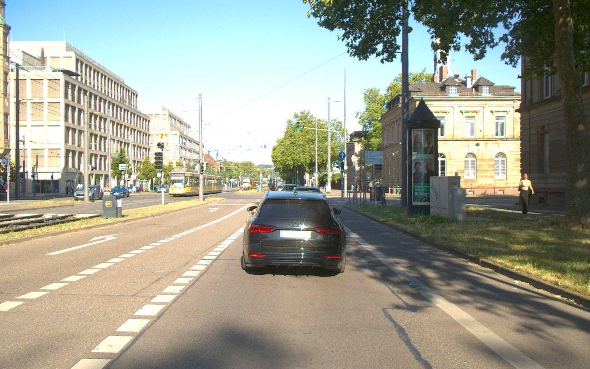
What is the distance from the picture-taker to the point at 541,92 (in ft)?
96.2

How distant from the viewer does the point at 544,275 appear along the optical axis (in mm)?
8731

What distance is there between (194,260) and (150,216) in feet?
43.1

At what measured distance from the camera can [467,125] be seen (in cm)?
5888

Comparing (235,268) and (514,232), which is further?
(514,232)

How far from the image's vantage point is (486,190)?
58.5m

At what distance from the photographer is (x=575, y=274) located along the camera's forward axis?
28.1ft

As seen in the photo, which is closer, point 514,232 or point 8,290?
point 8,290

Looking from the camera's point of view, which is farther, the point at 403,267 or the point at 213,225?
the point at 213,225

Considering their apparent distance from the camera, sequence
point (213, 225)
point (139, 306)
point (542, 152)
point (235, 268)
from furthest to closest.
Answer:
point (542, 152), point (213, 225), point (235, 268), point (139, 306)

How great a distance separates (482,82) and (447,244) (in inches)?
1974

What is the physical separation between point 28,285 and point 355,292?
4.93 m

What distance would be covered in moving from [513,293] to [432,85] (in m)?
57.9

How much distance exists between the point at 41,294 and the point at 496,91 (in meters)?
60.0

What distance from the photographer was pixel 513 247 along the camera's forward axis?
12450 millimetres

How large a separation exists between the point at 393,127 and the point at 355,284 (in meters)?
61.3

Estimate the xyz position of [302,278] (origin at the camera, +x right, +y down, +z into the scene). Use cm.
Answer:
(12, 151, 892)

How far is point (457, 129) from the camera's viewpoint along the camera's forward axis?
193ft

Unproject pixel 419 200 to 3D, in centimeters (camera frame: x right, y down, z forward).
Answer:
(585, 70, 2487)

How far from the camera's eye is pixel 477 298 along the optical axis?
754 centimetres

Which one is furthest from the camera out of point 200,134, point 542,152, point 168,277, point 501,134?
point 501,134

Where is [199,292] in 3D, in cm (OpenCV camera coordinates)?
(-137, 148, 759)

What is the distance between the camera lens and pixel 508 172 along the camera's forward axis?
58.9 m
